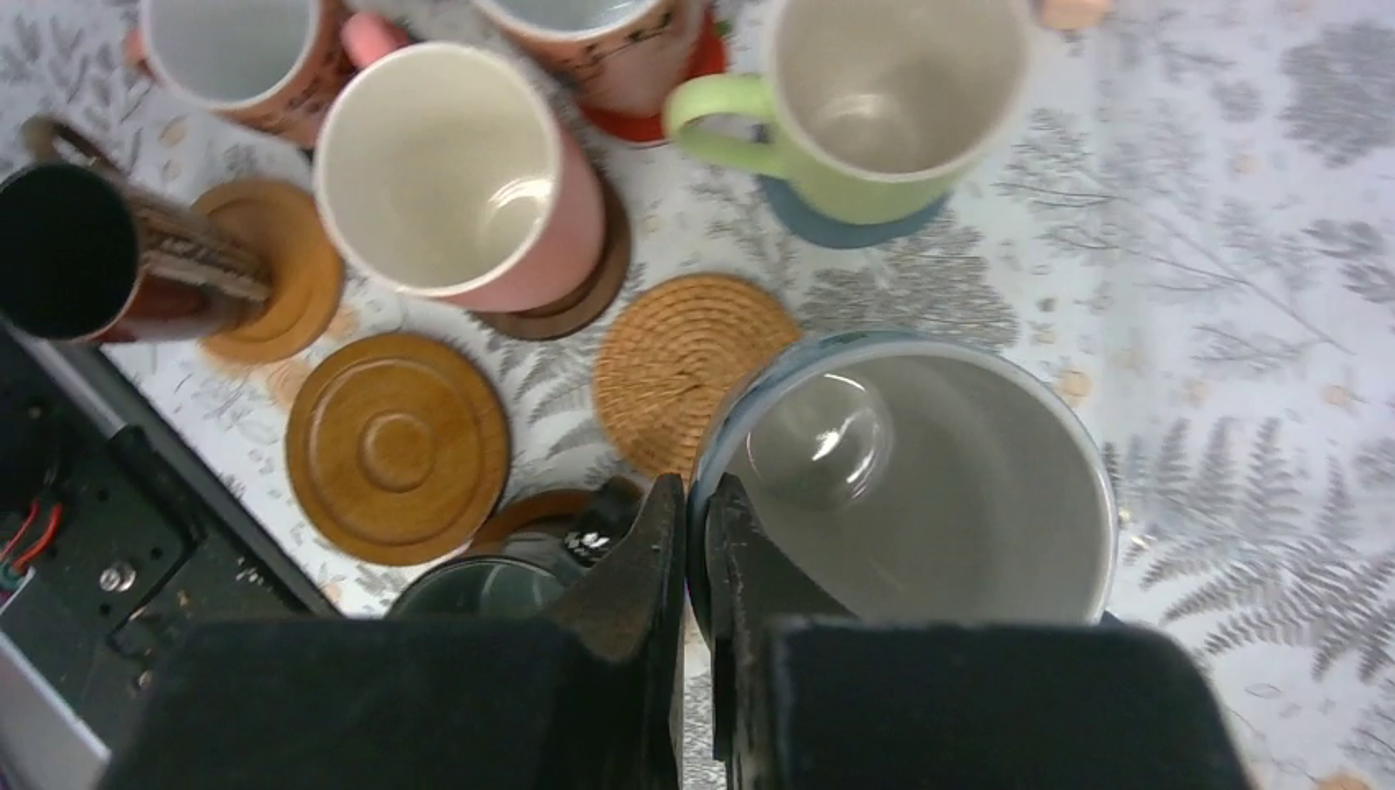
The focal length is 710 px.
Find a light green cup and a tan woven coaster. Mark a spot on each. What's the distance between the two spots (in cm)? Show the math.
Light green cup: at (889, 91), depth ≈ 31.5 cm
Tan woven coaster: at (704, 328), depth ≈ 32.3 cm
Difference across the image ≈ 13.3 cm
Depth difference = 32.3 - 31.5 = 0.8 cm
Distance = sqrt(difference across the image^2 + depth difference^2) = sqrt(13.3^2 + 0.8^2) = 13.3 cm
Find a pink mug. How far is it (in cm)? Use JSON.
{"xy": [458, 188], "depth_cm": 29.7}
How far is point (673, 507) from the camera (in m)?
0.119
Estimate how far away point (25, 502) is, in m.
0.339
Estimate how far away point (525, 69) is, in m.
0.335
